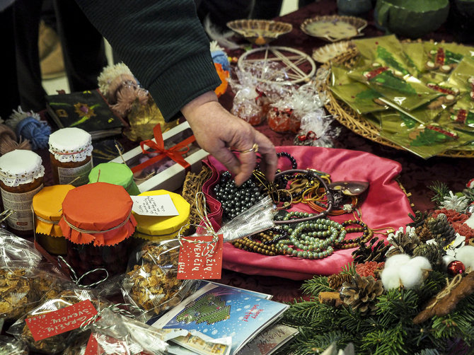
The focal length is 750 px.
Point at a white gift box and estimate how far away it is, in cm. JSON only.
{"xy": [165, 165], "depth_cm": 111.8}
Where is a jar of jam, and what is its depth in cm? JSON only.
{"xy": [97, 229], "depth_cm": 86.1}
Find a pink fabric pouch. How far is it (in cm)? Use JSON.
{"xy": [339, 168], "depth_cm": 116.4}
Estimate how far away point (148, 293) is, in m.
0.882
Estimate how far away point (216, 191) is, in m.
1.071
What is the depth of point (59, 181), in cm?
98.6
